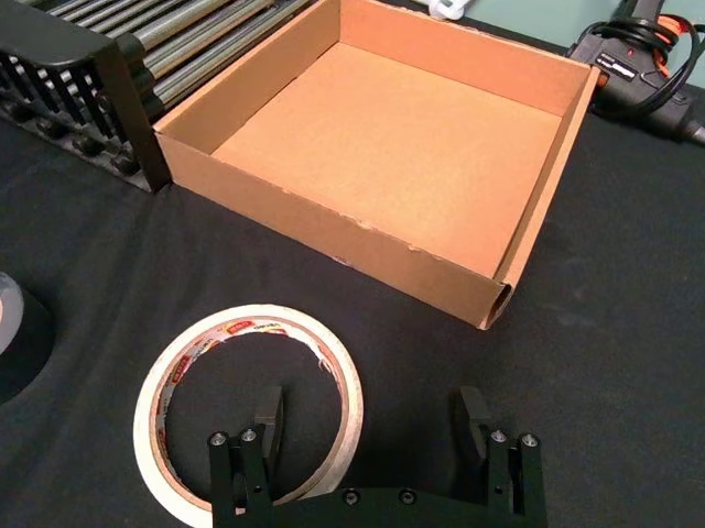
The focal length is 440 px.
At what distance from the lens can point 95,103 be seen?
226mm

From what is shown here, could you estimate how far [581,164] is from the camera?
0.926ft

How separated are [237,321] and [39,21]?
162mm

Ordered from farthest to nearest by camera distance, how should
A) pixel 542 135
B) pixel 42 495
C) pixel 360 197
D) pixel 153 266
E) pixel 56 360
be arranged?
pixel 542 135
pixel 360 197
pixel 153 266
pixel 56 360
pixel 42 495

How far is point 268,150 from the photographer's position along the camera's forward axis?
0.911 ft

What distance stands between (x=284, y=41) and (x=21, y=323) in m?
0.230

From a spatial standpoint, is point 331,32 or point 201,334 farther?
point 331,32

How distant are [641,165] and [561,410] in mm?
190

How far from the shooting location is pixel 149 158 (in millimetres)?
235

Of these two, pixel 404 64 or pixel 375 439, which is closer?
pixel 375 439

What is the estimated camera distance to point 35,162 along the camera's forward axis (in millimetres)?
266

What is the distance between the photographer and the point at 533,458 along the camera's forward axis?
0.483ft

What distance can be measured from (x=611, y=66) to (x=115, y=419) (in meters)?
0.357

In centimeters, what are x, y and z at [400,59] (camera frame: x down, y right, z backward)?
(-16.7, 3.6, -34.2)

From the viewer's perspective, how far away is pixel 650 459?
178 mm

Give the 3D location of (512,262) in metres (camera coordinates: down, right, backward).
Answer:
(-0.004, 0.067, -0.186)

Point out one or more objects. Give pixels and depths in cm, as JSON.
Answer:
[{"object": "brown box", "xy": [331, 220], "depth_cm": 20.6}, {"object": "white tape", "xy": [165, 385], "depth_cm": 18.3}]

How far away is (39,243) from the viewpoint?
23.1 centimetres
